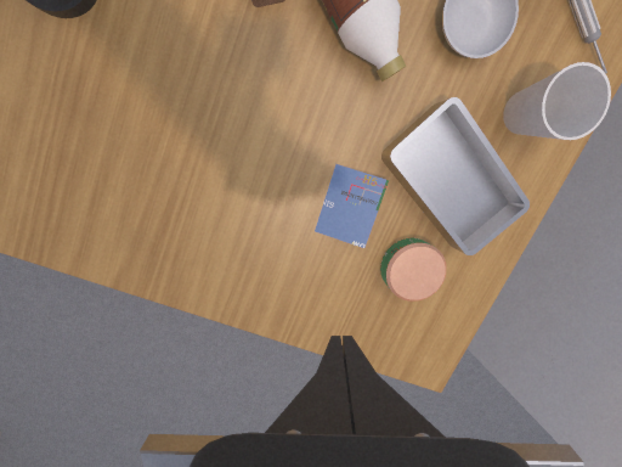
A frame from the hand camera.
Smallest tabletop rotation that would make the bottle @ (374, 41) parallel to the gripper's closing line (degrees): 59 deg
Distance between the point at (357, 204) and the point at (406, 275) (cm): 12 cm
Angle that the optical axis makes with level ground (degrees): 75 deg
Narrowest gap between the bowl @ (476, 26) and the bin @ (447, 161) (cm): 5 cm
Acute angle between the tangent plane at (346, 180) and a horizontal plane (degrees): 14 deg
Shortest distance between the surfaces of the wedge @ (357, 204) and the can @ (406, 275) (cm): 4 cm
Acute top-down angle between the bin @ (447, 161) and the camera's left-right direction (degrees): 48 deg
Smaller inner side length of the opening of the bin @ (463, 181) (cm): 9 cm
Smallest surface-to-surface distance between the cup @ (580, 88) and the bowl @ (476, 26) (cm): 6 cm
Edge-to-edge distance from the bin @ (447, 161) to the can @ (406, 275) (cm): 2 cm
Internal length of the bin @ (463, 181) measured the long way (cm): 17 cm
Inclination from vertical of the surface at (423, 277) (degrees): 90 deg
